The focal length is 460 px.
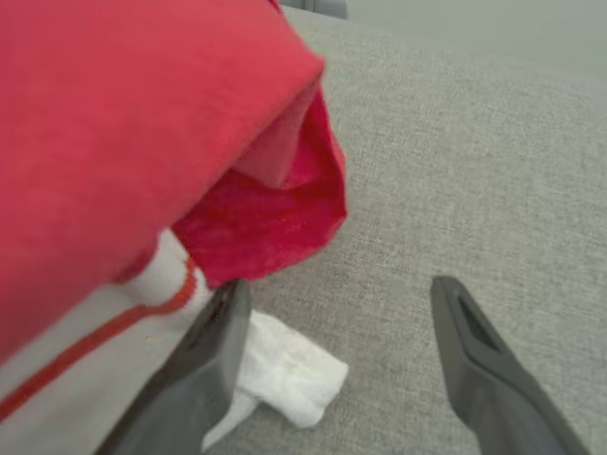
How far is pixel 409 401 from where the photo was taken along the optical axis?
0.122 meters

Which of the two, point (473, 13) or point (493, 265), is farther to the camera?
point (473, 13)

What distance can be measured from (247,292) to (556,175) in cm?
15.0

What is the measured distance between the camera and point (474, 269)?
6.01 inches

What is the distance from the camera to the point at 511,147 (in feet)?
0.658

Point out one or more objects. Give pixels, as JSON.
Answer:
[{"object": "white hem", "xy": [286, 375]}]

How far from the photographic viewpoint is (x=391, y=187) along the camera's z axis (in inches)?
6.91

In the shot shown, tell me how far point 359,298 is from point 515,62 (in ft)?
0.659

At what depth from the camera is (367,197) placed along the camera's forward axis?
0.562 feet

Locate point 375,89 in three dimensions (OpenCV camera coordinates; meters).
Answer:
(0.035, -0.066, 0.223)

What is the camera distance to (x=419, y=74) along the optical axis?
0.239 metres

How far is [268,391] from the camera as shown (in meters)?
0.109

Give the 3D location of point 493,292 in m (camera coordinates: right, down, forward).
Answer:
(0.063, 0.021, 0.147)

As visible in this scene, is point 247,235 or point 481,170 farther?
point 481,170

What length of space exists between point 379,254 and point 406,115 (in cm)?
8.4

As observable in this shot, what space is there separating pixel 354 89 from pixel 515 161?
8.0cm

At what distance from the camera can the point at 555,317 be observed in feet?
0.467

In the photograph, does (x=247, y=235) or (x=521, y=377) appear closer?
(x=521, y=377)
